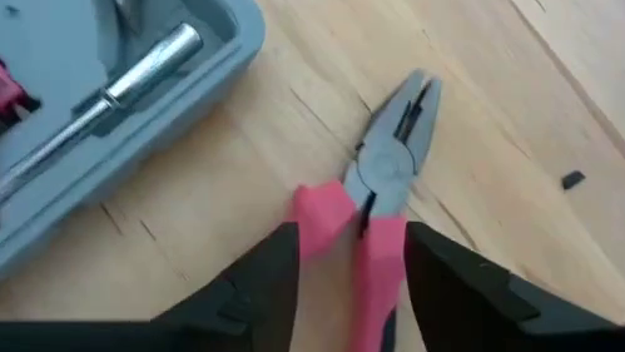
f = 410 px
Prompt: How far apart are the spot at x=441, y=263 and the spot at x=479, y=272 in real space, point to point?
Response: 8 mm

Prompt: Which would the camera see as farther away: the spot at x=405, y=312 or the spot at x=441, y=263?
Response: the spot at x=405, y=312

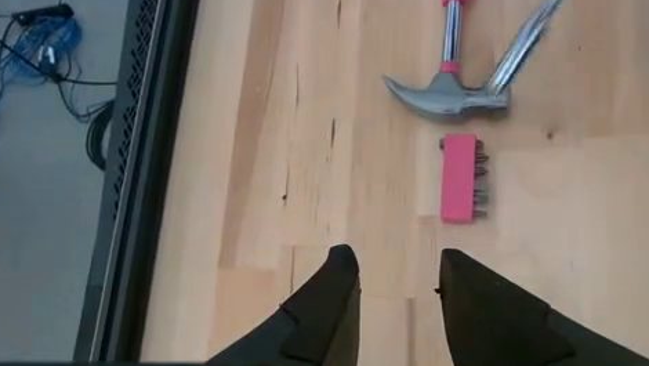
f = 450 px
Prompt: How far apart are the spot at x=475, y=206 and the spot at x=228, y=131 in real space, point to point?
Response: 179 mm

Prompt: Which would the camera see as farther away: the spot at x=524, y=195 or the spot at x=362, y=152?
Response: the spot at x=362, y=152

